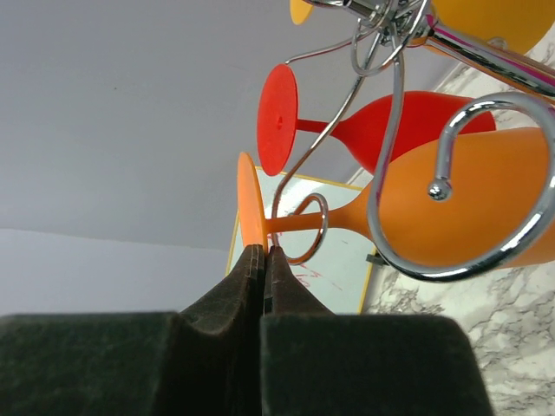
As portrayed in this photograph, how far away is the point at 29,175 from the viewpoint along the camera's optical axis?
2.218 ft

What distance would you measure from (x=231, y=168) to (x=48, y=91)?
34.1 centimetres

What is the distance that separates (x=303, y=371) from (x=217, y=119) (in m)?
0.605

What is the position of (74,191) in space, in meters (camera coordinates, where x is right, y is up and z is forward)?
(-0.449, 0.042, 0.735)

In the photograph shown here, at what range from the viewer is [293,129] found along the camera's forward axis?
207 millimetres

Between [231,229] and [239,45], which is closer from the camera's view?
[239,45]

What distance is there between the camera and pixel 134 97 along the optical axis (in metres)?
0.537

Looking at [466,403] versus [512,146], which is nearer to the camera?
[466,403]

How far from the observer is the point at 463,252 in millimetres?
152

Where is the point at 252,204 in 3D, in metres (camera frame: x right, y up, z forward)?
(-0.013, 0.003, 0.159)

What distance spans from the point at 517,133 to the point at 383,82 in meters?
0.443

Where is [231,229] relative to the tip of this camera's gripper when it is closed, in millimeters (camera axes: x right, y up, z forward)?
(-132, -33, 808)

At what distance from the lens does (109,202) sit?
784mm

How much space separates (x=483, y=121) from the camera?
0.839 feet

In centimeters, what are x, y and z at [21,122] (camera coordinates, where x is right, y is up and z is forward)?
(-43.1, 14.7, 55.9)

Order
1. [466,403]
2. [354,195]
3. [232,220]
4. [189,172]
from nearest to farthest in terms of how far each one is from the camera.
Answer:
[466,403] → [354,195] → [189,172] → [232,220]

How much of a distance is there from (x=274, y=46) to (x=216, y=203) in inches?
17.04

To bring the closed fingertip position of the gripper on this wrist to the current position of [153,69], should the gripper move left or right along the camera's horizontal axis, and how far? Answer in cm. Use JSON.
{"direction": "left", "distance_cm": 18.2}

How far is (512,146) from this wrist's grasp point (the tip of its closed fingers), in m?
0.124

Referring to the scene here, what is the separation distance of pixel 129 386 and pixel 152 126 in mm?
626

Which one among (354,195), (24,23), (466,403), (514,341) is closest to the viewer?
(466,403)

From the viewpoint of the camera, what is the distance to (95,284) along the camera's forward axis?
891mm

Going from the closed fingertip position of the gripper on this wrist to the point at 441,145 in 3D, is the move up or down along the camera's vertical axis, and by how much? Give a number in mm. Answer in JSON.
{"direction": "up", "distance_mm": 38}

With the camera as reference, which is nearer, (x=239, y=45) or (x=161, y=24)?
(x=161, y=24)

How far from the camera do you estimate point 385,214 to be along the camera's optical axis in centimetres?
16.3

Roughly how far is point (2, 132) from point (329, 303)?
2.138ft

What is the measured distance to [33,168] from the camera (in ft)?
2.170
